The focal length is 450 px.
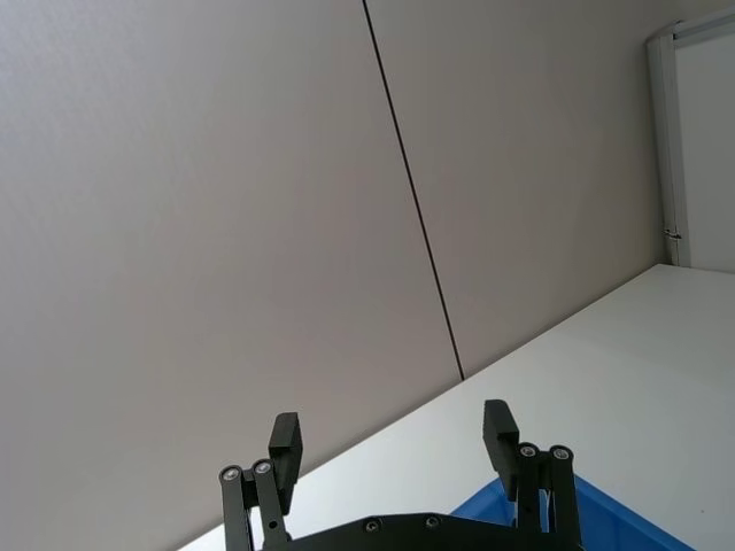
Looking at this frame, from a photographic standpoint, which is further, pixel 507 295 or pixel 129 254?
pixel 507 295

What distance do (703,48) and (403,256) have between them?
48.9cm

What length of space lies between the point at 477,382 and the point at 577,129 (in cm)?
38.1

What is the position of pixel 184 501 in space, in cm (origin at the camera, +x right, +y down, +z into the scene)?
(-19.5, 24.4, 47.1)

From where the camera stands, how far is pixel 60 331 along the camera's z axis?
15.82 inches

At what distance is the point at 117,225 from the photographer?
410mm

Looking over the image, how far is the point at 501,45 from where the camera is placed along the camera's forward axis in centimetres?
56.0

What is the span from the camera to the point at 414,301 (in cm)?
56.4

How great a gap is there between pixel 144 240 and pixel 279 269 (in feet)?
0.437

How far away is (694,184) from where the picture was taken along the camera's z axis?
2.174 ft

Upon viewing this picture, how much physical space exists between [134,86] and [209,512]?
17.17 inches

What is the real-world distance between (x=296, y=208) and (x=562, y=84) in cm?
40.8

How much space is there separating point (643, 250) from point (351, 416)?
1.812ft

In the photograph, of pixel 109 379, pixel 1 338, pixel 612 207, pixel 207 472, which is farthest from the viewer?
pixel 612 207

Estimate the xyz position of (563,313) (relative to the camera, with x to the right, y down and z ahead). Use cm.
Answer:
(29.4, 6.9, 68.5)

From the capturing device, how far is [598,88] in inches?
25.20

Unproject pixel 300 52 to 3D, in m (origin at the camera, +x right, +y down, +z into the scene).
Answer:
(-0.071, -0.221, 0.459)

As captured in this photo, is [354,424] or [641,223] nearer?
[354,424]

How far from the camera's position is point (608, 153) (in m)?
0.669

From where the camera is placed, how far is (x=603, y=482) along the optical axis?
400 mm

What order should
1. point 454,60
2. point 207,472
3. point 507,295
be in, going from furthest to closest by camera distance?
1. point 507,295
2. point 454,60
3. point 207,472

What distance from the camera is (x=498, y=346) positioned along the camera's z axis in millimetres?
639

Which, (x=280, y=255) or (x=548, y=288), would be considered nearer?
(x=280, y=255)
